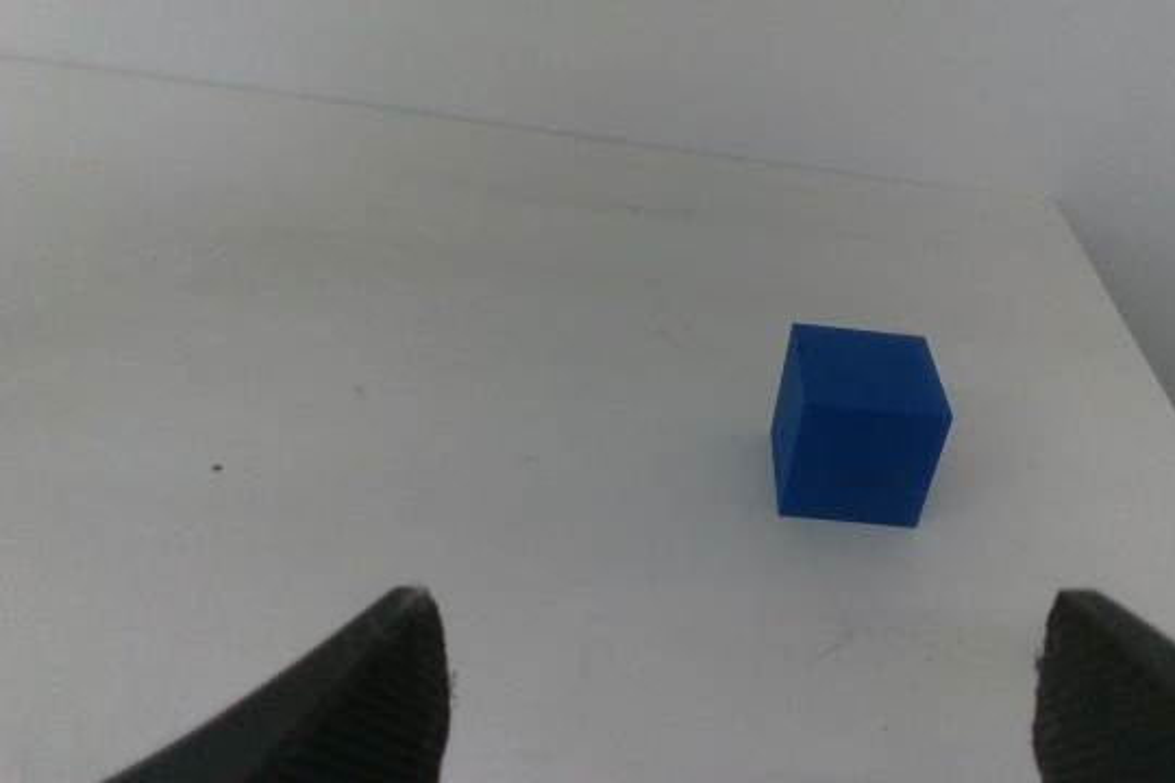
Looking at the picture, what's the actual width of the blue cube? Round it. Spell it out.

six centimetres

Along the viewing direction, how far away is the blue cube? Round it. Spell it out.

thirty-three centimetres

